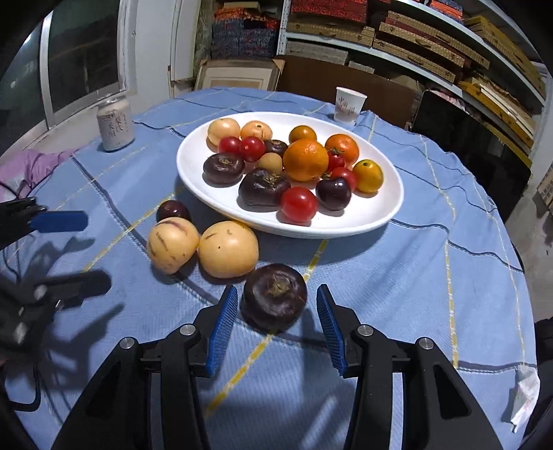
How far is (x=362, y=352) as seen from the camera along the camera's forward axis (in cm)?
6.7

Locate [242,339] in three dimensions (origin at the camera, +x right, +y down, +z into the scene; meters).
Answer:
(-0.022, 0.064, 0.121)

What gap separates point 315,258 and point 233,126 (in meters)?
0.183

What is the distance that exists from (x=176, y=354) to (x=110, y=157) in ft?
1.146

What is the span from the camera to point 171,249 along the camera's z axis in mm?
120

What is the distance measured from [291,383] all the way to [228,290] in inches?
2.66

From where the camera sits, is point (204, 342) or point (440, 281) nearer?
point (204, 342)

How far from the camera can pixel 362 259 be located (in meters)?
0.175

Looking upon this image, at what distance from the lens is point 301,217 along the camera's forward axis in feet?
0.547

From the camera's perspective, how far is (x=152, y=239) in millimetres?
122

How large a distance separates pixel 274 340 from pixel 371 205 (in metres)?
0.165

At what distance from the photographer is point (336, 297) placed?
0.149m

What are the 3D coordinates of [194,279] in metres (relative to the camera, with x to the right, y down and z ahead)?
(-0.061, 0.031, 0.145)

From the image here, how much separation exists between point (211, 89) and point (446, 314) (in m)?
0.774

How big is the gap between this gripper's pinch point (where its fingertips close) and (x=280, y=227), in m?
0.043

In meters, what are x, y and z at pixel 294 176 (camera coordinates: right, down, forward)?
(0.016, -0.060, 0.209)

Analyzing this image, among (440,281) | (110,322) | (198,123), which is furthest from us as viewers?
(198,123)

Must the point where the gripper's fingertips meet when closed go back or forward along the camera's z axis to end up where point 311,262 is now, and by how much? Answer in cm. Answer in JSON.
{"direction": "forward", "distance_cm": 3.9}

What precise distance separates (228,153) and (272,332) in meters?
0.174

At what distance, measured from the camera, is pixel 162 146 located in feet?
0.872

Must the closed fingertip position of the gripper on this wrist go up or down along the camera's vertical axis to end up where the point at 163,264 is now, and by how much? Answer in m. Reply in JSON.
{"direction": "up", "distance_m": 0.018}

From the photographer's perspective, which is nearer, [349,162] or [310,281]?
[310,281]

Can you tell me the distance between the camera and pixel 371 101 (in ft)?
3.222

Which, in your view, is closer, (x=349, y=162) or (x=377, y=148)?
(x=349, y=162)

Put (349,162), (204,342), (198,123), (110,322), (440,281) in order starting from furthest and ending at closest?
(198,123) → (349,162) → (440,281) → (110,322) → (204,342)

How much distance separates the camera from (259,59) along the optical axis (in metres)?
1.022

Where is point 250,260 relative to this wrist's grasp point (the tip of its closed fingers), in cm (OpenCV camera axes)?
(-1.9, -2.0, 1.1)
